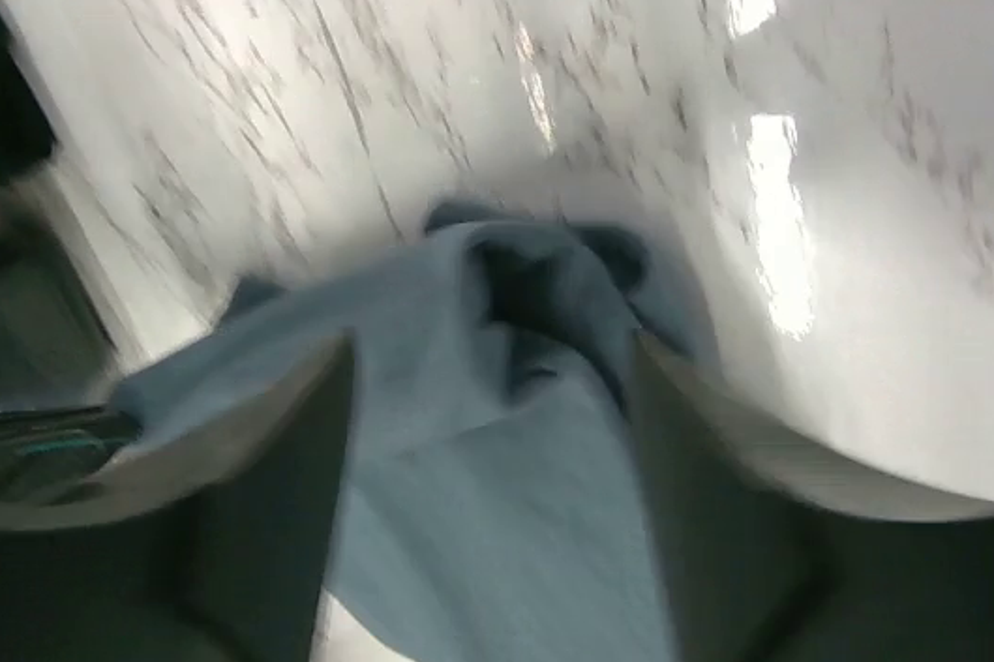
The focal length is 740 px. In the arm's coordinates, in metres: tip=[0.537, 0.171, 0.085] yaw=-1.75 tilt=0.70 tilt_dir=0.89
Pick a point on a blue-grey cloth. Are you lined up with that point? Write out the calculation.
Blue-grey cloth: at (494, 554)
Where the gripper would land, going straight down: (642, 217)
Error right in the image ≈ -0.039 m
Error up in the image ≈ -0.156 m
Image right, in the arm's axes = (cos(yaw), sin(yaw)) = (cos(-1.75), sin(-1.75)) = (-0.178, -0.984)
Image up, in the arm's axes = (-sin(yaw), cos(yaw)) = (0.984, -0.178)
Move = error right · image right + error up · image up = -0.039 · (-0.178, -0.984) + (-0.156) · (0.984, -0.178) = (-0.147, 0.066) m
Goal = tip + move = (0.537, 0.171) + (-0.147, 0.066) = (0.390, 0.237) m
Length of the move = √((-0.147)² + 0.066²) = 0.161 m
Lined up (within 0.02 m)? 0.161 ≥ 0.02, so no
